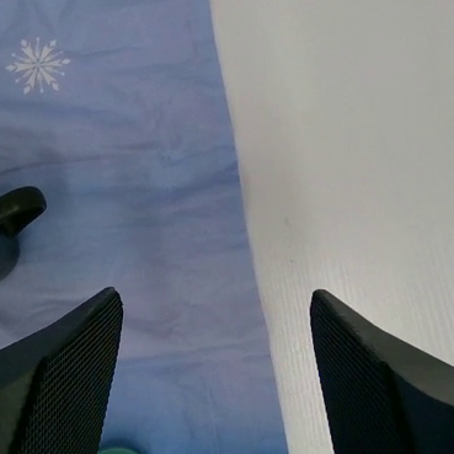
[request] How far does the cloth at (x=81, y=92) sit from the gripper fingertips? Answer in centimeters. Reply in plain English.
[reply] The cloth at (x=81, y=92) is located 24.7 cm from the end effector's fingertips.
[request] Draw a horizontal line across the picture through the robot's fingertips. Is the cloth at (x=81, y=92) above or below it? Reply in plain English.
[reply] The cloth at (x=81, y=92) appears above the robot's fingertips in the picture.
